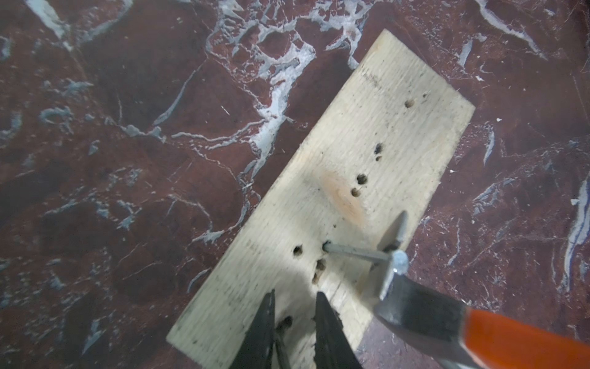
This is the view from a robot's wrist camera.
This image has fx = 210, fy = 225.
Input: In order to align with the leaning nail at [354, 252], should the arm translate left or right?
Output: Right.
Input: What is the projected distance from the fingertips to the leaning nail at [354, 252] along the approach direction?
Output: Close to 0.01 meters.
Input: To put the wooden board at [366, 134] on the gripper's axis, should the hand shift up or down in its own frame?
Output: Shift up.
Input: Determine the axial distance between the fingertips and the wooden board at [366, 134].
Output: Approx. 0.06 meters.
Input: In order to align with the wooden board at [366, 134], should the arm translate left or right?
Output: Hmm, right.
